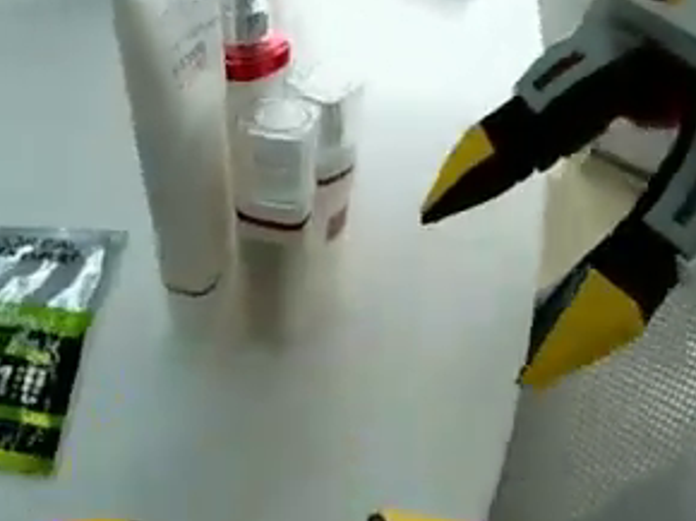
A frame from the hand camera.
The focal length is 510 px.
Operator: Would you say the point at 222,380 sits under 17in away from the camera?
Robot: Yes.
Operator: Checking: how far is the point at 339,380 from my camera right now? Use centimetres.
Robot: Looks like 24.5cm.
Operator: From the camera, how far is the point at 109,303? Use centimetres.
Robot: Its depth is about 25.4cm.
